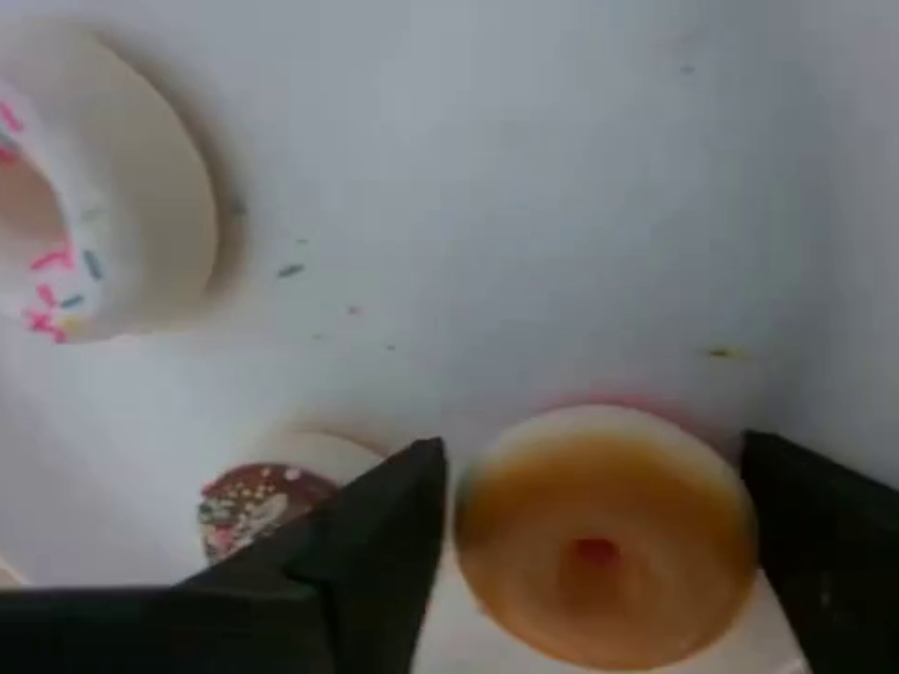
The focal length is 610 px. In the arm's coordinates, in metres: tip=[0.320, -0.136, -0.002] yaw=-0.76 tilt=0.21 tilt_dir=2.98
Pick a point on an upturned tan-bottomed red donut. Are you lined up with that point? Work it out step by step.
Upturned tan-bottomed red donut: pixel (600, 534)
Spot straight below the gripper: (591, 448)
Gap right in the picture ≈ 0.004 m
Gap up in the picture ≈ -0.001 m
Picture right, in the arm's axes = (cos(yaw), sin(yaw)) = (cos(-0.76), sin(-0.76)) = (0.725, -0.689)
Picture up, in the arm's axes = (-sin(yaw), cos(yaw)) = (0.689, 0.725)
Move = gap right × picture right + gap up × picture up = 0.004 × (0.725, -0.689) + (-0.001) × (0.689, 0.725) = (0.002, -0.003) m
Goal = tip + move = (0.320, -0.136) + (0.002, -0.003) = (0.322, -0.139) m
Length of the move = √(0.002² + (-0.003)²) = 0.004 m
Lined up (within 0.02 m)? 0.004 < 0.02, so yes
